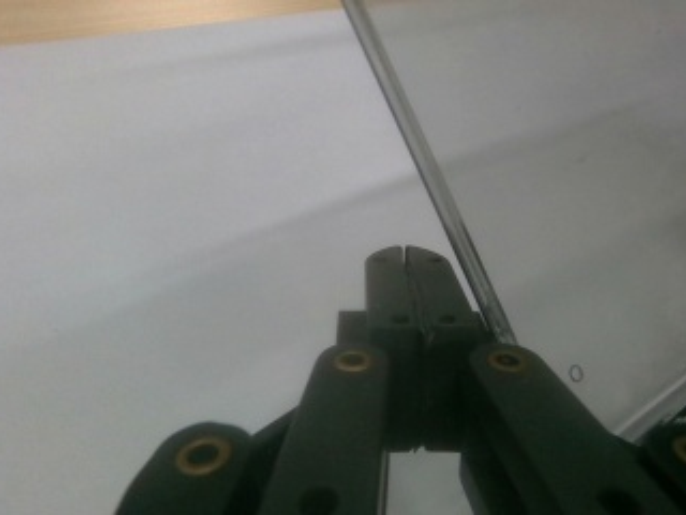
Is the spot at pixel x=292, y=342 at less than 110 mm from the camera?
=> No
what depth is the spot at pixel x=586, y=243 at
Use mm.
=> It's about 196 mm away.
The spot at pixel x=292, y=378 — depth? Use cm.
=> The camera is 14 cm from the spot at pixel x=292, y=378.
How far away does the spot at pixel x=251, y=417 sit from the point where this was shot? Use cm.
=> About 13 cm.
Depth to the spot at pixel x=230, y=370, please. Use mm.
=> Close to 135 mm.
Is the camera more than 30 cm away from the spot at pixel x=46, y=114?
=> No
